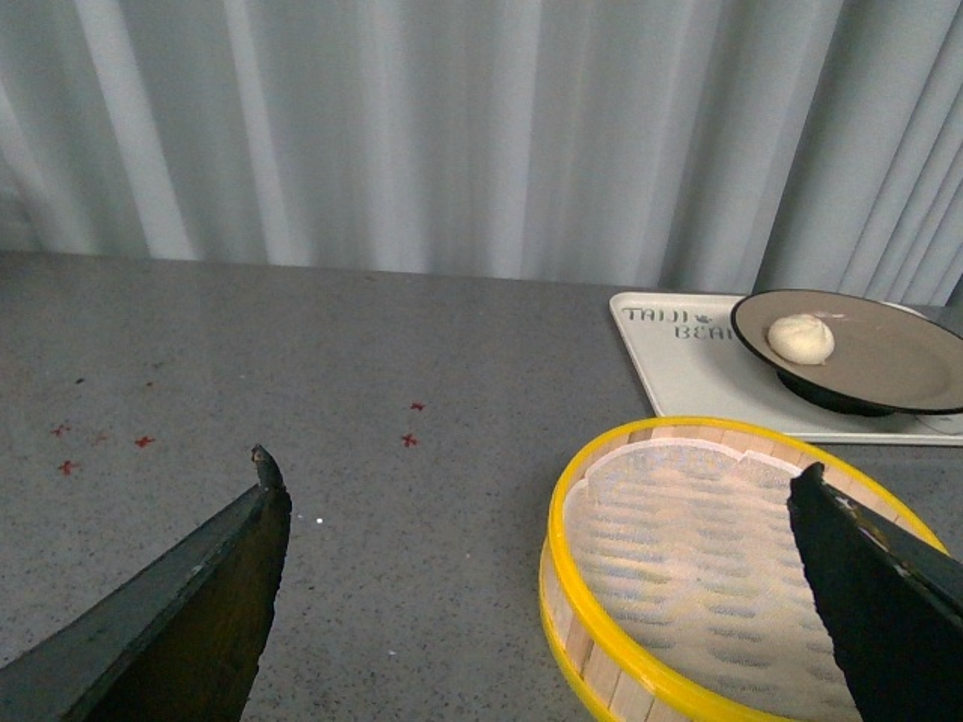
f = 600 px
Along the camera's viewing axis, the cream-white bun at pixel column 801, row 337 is 57.6 centimetres out.
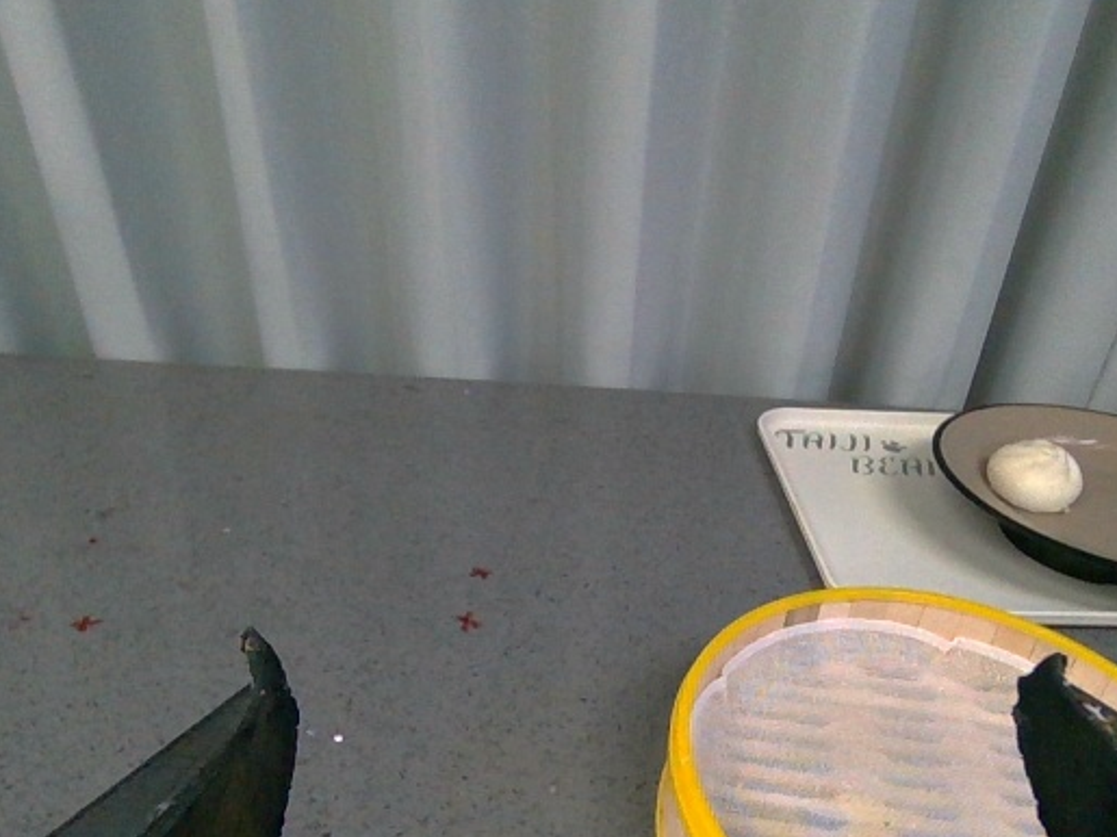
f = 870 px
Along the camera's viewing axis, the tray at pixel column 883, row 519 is 60.5 centimetres out.
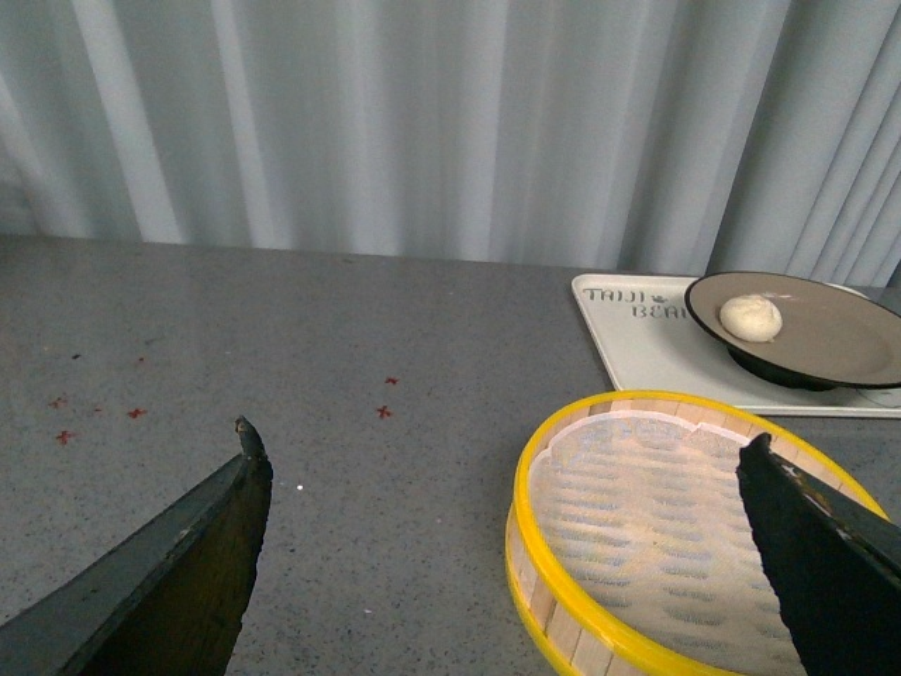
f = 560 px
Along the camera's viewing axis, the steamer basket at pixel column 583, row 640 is 27.1 centimetres out.
